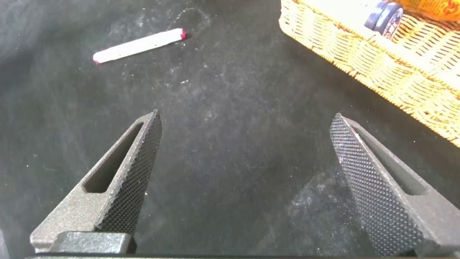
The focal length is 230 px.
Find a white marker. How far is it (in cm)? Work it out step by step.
Pixel: (138, 45)
Edges: (92, 59), (186, 32)
Span in the image = √((186 − 92)² + (59 − 32)²) = 98 px
Actual span ≈ 15.8 cm
Distance = focal length × actual span ÷ span in the image = 230 × 15.8 ÷ 98 = 37.1 cm
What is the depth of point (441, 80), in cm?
18.2
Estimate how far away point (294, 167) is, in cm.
24.6
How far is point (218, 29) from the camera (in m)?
0.341
